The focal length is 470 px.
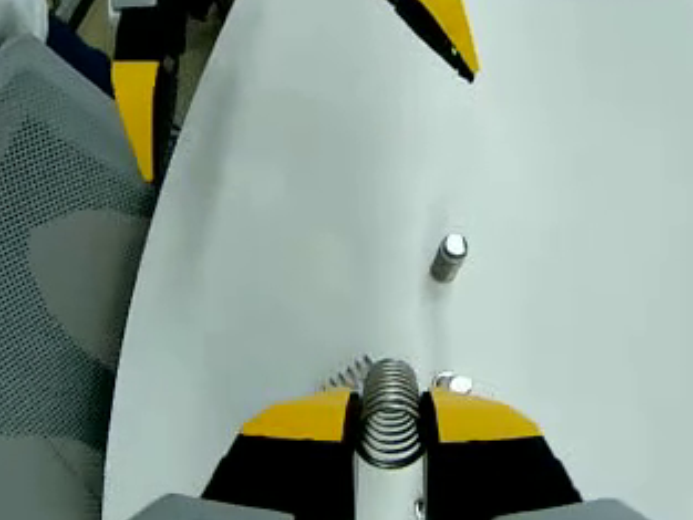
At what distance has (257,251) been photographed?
1.018 ft

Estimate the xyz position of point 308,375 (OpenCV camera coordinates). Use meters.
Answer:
(-0.024, 0.072, 0.287)

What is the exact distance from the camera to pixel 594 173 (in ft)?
1.003

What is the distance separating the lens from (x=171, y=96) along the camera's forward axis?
0.561 feet

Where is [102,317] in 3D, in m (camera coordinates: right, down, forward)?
(-0.192, 0.052, 0.335)

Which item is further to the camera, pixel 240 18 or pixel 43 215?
pixel 240 18

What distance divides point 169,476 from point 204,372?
7.9 centimetres

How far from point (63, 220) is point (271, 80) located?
195 millimetres

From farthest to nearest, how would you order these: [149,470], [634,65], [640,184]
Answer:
[634,65]
[640,184]
[149,470]

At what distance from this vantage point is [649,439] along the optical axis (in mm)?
253

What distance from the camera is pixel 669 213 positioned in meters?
0.292

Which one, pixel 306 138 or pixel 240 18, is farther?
pixel 240 18

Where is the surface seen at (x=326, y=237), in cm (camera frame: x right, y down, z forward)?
(-1.3, -1.4, 31.0)

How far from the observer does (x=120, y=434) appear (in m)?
0.282

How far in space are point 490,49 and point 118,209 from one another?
32.5 cm

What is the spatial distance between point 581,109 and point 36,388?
46.9 cm

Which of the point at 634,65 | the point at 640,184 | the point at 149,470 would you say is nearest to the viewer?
the point at 149,470

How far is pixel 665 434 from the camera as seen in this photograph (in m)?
0.252

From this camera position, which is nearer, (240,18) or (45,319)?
(45,319)

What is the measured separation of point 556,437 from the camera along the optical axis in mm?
262

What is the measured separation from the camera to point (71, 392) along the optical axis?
30.7 cm

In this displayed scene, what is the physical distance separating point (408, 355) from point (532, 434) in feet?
0.671

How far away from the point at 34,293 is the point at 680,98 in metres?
0.546
